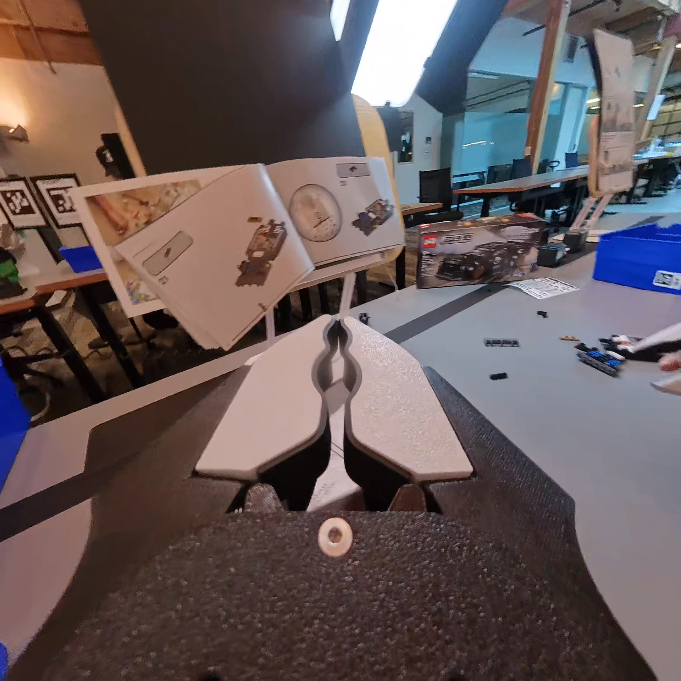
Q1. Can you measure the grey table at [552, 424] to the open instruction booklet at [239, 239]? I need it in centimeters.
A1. 39.3 cm

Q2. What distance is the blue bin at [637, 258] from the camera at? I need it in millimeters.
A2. 597 mm

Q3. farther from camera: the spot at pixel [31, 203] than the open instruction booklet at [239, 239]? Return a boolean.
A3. true

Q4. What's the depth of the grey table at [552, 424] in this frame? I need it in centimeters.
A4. 31.4 cm

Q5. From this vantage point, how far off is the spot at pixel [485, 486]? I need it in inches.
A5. 2.4 in

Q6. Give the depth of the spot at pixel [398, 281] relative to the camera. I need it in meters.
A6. 2.758 m

